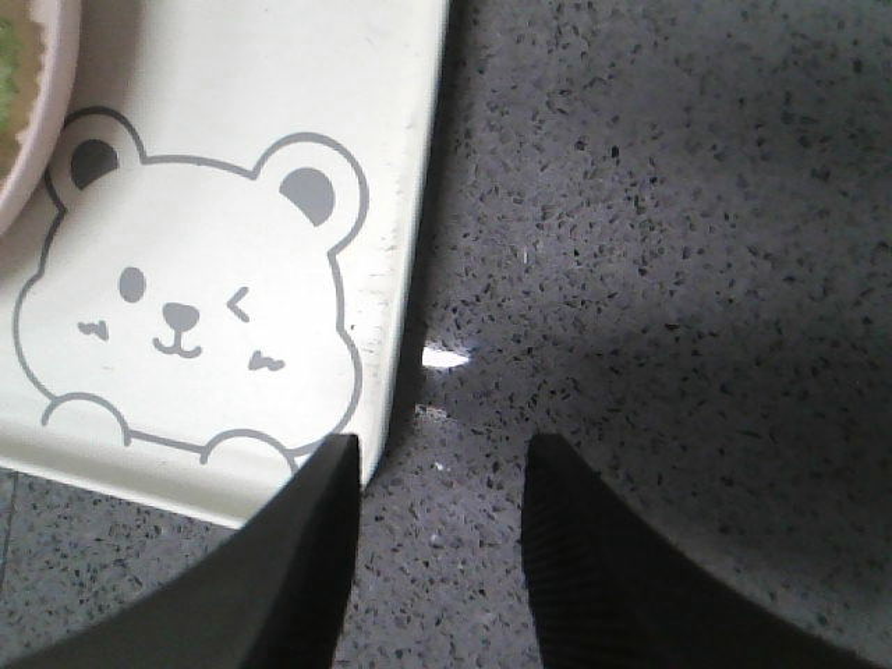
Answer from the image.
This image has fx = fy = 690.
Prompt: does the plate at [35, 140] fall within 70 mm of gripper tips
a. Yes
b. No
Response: b

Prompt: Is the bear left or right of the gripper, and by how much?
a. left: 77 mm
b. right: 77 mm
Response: a

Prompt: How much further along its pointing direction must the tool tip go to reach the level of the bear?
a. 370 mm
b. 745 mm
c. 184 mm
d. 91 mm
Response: d

